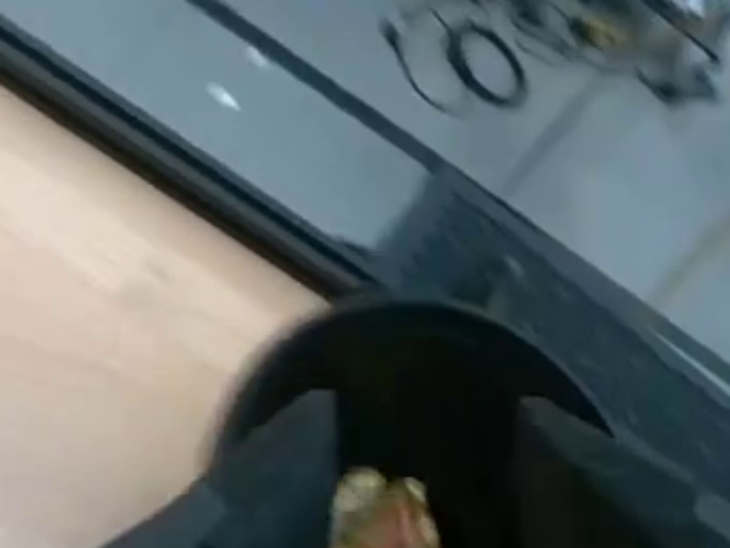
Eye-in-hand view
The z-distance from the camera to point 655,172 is 2.27 m.
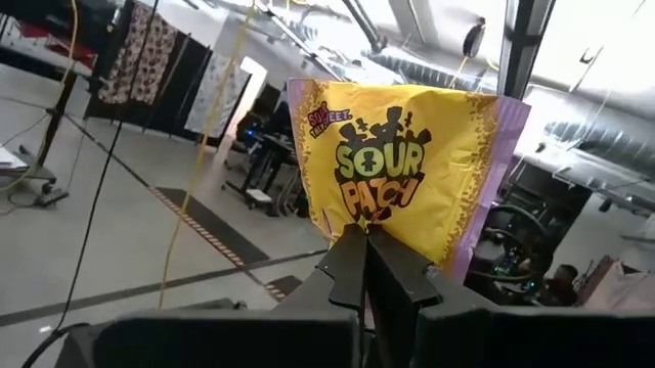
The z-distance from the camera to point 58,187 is 2.63 m.
